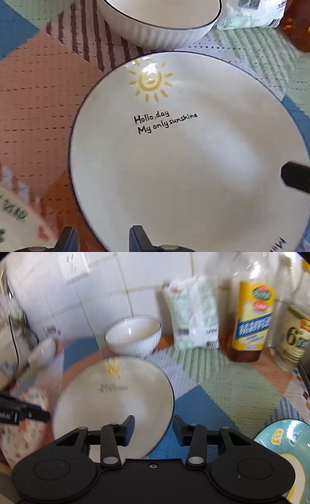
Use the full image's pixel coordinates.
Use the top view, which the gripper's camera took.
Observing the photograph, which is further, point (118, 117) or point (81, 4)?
point (81, 4)

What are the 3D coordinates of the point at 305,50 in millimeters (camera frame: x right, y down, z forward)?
(203, -103, 388)

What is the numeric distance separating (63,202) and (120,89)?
102 mm

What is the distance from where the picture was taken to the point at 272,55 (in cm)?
36.5

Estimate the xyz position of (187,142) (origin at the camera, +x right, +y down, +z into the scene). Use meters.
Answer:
(0.028, 0.013, 0.270)

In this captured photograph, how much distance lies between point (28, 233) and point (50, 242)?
19mm

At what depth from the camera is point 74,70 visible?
0.289 m

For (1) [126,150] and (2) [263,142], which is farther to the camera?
(2) [263,142]

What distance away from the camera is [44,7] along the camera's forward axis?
32.1cm

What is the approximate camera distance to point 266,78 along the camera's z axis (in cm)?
34.1

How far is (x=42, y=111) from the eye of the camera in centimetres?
26.3

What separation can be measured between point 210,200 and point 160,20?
184 millimetres

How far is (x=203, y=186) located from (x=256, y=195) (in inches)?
1.84

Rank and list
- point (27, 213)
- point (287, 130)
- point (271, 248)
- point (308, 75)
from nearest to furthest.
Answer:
point (27, 213)
point (271, 248)
point (287, 130)
point (308, 75)

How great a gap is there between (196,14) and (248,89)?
8.9cm

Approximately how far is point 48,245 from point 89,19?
0.237m

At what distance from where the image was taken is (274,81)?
0.342 metres

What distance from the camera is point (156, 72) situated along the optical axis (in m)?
0.281

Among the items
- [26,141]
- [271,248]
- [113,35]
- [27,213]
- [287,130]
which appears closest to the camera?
[27,213]

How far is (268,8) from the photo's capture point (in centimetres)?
33.4

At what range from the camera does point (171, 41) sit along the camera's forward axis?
0.274m

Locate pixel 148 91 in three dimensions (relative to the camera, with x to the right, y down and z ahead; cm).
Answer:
(-0.5, -3.0, 28.0)
